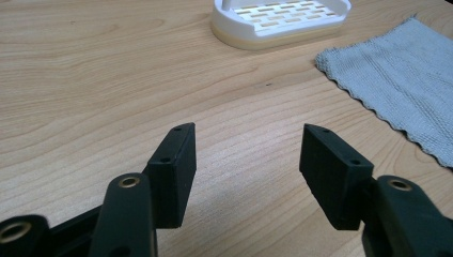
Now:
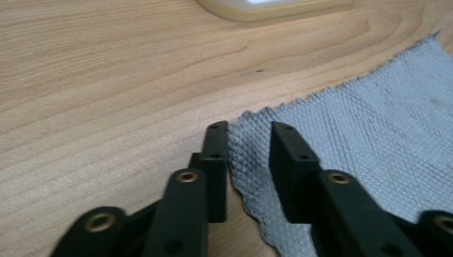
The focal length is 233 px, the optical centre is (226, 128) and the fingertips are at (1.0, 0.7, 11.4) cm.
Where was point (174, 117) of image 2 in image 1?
[209, 117]
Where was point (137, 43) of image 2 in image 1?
[176, 68]
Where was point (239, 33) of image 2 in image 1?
[251, 58]
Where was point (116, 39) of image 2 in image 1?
[162, 66]
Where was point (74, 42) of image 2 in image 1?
[133, 69]
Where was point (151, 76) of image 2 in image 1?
[189, 90]
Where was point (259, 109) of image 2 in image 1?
[272, 111]
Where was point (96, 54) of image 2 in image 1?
[149, 76]
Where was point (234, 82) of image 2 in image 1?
[250, 93]
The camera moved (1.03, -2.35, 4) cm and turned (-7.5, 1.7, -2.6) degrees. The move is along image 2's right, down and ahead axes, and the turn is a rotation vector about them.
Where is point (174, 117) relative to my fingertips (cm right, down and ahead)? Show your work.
In image 1: (209, 117)
Lens distortion: small
Without the rotation = (209, 117) rotated by (7.5, -1.7, 2.6) degrees = (203, 85)
Parallax in y = 85 − 117 = -32 px
Pixels from centre = 85 − 128 = -43 px
Depth = (focal length × move down − pixels from centre × move ahead) ÷ parallax = (233 × (-2.35) − (-43) × 4) ÷ (-32) = (-547.55 − (-172)) ÷ (-32) = -375.55 ÷ (-32) = 11.7 cm
Right of the camera = (x − centre x) × depth ÷ focal length = (174 − 226) × 11.7 ÷ 233 = -2.6 cm
Down from the camera = (y − centre y) × depth ÷ focal length = (117 − 128) × 11.7 ÷ 233 = -0.6 cm
From the fingertips = (right, down, depth) − fingertips = (-2.6, -0.6, 11.7) − (1.0, 0.7, 11.4) = (-3.6, -1.3, 0.3) cm
If I closed now, would that point be between the fingertips? maybe
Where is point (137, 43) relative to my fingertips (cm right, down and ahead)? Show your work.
In image 1: (176, 68)
Lens distortion: small
Without the rotation = (176, 68) rotated by (7.5, -1.7, 2.6) degrees = (170, 31)
Parallax in x = 170 − 137 = 33 px
Pixels from centre = 170 − 226 = -56 px
Depth = (focal length × move right − pixels from centre × move ahead) ÷ parallax = (233 × 1.03 − (-56) × 4) ÷ 33 = (239.99 − (-224)) ÷ 33 = 463.99 ÷ 33 = 14.1 cm
Right of the camera = (x − centre x) × depth ÷ focal length = (137 − 226) × 14.1 ÷ 233 = -5.4 cm
Down from the camera = (y − centre y) × depth ÷ focal length = (43 − 128) × 14.1 ÷ 233 = -5.1 cm
From the fingertips = (right, down, depth) − fingertips = (-5.4, -5.1, 14.1) − (1.0, 0.7, 11.4) = (-6.4, -5.8, 2.7) cm
If I closed now, would that point be between the fingertips? no
